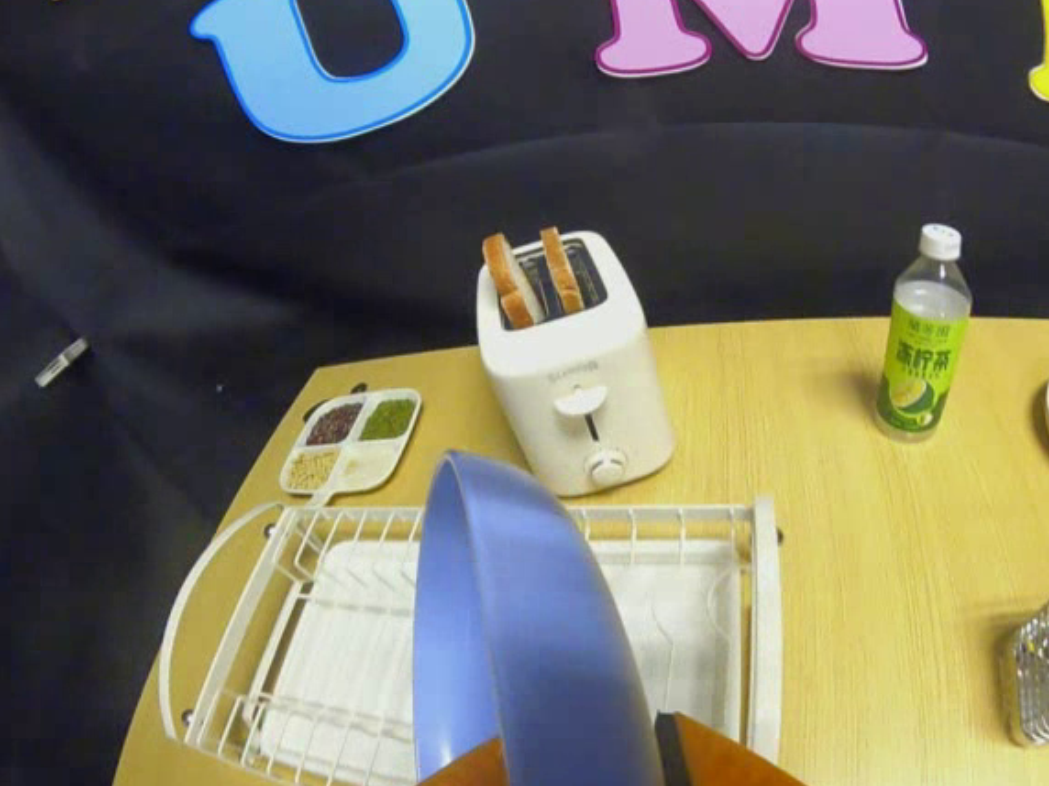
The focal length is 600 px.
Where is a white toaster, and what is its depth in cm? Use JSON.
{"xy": [574, 369], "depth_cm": 39.5}
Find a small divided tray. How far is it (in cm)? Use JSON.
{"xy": [354, 444], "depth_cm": 58.0}
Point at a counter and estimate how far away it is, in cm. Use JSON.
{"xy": [890, 570], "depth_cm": 40.3}
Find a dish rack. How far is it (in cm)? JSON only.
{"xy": [285, 644], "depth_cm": 44.4}
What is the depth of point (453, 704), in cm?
21.8
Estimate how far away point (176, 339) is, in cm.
69.9
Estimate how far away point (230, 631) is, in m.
0.379
